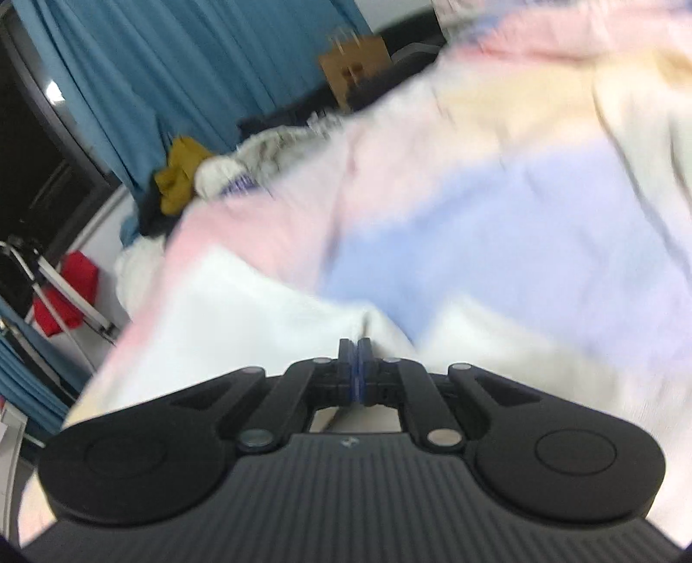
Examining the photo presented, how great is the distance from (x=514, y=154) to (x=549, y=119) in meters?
0.067

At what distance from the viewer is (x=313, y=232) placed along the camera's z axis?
32.1 cm

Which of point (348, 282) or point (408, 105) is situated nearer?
point (348, 282)

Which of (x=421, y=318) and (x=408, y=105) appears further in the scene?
(x=408, y=105)

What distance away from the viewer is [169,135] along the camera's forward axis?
117.1 cm

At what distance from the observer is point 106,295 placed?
4.065 ft

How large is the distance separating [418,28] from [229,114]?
3.071 feet

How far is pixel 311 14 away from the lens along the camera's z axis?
1293mm

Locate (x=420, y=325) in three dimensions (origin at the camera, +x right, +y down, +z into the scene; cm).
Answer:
(4.4, 3.5, 20.5)

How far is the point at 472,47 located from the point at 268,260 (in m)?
0.613

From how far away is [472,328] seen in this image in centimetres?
16.4

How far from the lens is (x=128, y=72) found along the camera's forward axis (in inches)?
37.78

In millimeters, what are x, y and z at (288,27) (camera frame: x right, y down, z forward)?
(-325, -1237, 1267)

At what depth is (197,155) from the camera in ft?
3.232

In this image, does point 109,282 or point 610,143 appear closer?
point 610,143

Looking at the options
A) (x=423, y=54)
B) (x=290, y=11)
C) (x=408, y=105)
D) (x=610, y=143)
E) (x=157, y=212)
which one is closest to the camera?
(x=610, y=143)

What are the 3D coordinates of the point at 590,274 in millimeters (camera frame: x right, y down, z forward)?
(148, 2, 161)

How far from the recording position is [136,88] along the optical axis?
3.294ft

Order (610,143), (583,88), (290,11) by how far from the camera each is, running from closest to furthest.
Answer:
(610,143) < (583,88) < (290,11)

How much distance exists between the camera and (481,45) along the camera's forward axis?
50.3cm

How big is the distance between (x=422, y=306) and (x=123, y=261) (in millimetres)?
1242

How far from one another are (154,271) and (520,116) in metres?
1.025

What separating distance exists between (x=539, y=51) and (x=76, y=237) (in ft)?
5.996
